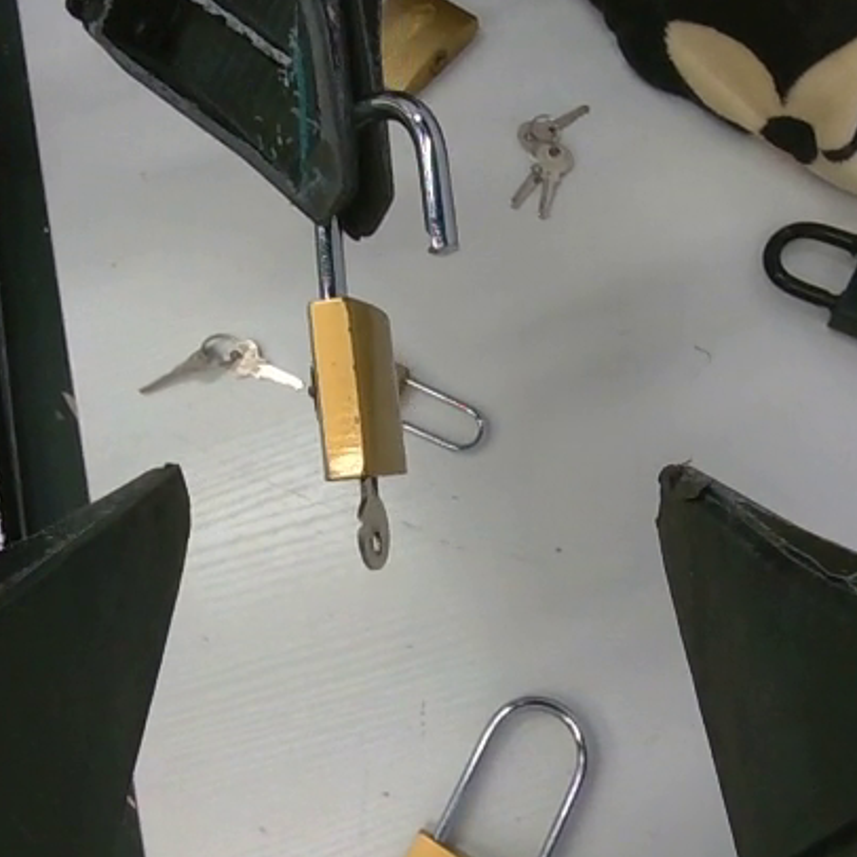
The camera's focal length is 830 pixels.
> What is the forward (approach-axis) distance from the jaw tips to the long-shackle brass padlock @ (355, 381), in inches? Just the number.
1.2
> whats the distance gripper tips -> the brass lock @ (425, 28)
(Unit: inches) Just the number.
15.0
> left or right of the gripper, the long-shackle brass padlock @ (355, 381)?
left
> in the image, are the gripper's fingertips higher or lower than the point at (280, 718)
higher
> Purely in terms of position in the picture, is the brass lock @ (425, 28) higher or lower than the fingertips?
higher
